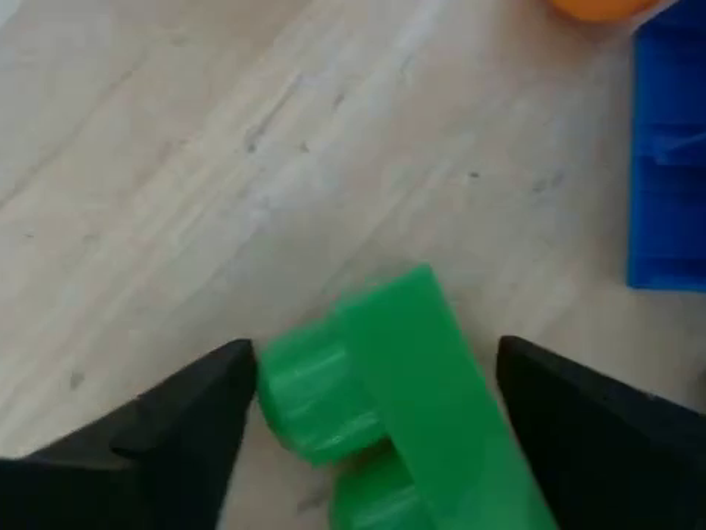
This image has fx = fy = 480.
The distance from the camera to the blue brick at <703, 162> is 10.7 centimeters.
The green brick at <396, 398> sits 8.2 centimeters from the camera.
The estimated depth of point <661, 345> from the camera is 11.6 centimeters.
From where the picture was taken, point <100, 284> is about 10.1 centimeters away.
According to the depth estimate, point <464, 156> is 11.0 centimeters from the camera.
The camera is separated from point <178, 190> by 10.3 centimeters.
